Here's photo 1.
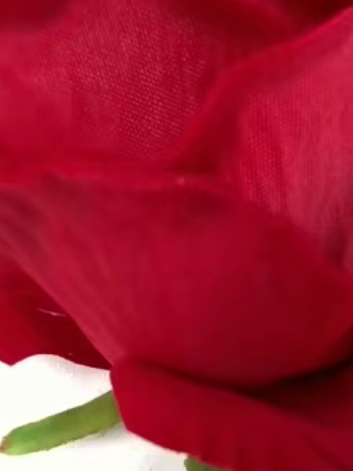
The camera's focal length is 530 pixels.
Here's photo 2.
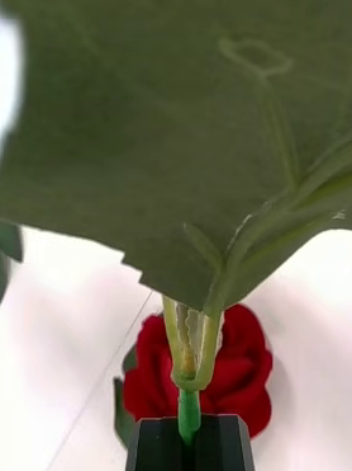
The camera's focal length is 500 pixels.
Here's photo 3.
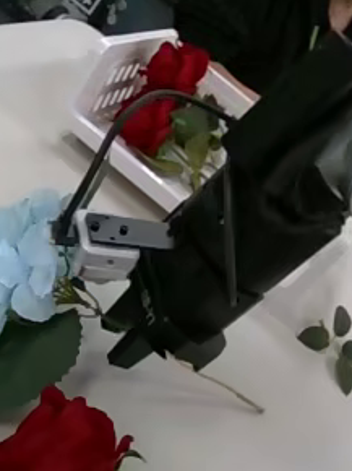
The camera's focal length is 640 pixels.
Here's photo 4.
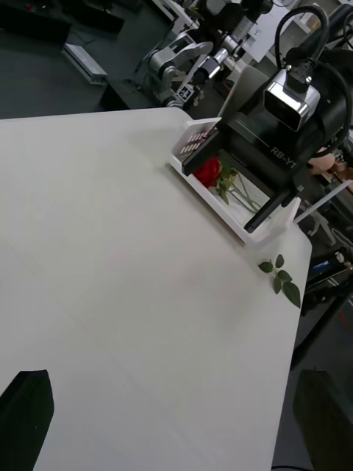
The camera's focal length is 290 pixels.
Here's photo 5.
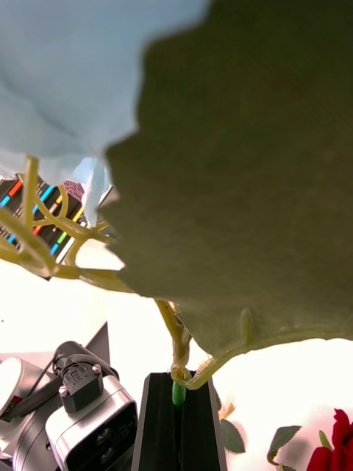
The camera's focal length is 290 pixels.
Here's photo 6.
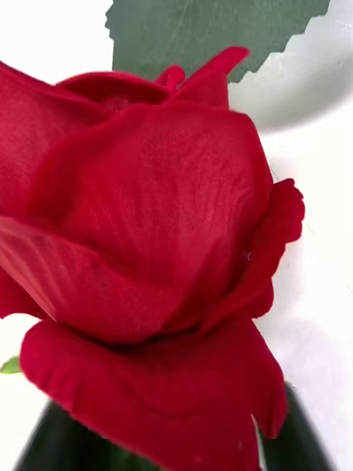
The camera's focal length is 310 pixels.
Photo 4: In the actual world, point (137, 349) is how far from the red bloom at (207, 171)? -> 0.516 meters.
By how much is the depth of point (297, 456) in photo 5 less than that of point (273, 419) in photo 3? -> 0.296 meters.
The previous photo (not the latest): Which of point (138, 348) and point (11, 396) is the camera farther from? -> Point (138, 348).
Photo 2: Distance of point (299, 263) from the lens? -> 0.292 meters.
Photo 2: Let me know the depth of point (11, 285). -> 0.496 meters.
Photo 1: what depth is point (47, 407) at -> 0.106 meters.
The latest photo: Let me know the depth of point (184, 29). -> 0.119 meters.
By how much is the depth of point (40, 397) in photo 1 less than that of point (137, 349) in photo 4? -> 0.308 meters.
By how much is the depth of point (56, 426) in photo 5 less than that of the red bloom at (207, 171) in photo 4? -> 0.630 meters.
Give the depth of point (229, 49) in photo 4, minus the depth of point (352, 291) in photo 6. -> 1.857 meters.
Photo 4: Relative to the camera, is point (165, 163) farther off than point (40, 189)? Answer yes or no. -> Yes.
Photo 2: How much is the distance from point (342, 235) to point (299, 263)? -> 0.031 meters.
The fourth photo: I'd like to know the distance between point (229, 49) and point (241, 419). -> 2.211 meters.
